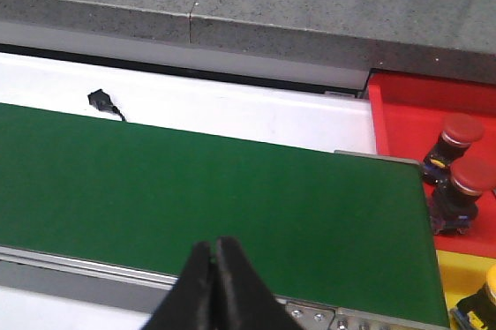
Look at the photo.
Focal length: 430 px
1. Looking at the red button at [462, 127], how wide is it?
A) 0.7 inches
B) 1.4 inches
B
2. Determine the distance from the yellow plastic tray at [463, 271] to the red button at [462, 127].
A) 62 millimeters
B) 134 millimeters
B
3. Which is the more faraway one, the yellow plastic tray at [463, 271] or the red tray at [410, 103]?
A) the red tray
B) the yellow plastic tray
A
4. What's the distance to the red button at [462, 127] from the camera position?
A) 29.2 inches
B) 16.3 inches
B
